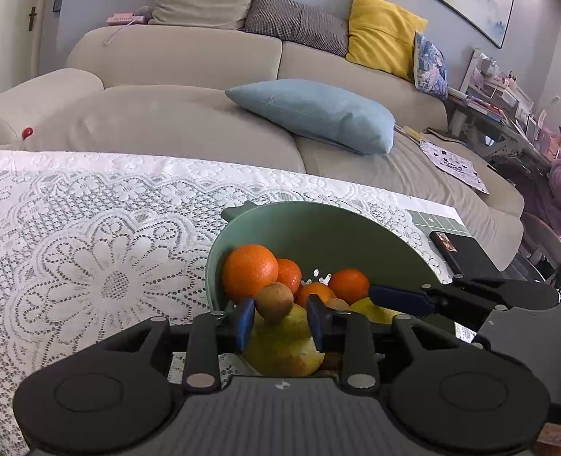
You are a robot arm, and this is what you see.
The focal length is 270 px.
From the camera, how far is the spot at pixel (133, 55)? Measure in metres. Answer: Close to 0.857 m.
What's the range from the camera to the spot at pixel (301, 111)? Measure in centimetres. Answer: Approximately 63.9 cm.
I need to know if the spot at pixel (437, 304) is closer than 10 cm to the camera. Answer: nope
